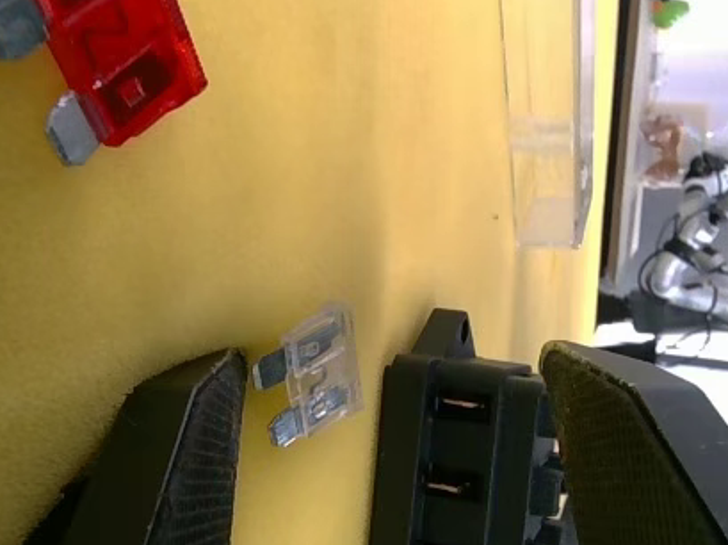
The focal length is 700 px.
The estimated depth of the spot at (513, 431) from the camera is 5.4 inches.
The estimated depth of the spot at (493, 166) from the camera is 8.7 inches.
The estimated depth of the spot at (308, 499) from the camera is 4.5 inches.
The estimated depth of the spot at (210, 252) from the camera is 3.4 inches.
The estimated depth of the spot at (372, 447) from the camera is 5.6 inches.
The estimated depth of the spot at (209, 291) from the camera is 3.4 inches.
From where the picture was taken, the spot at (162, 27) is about 2.7 inches away.
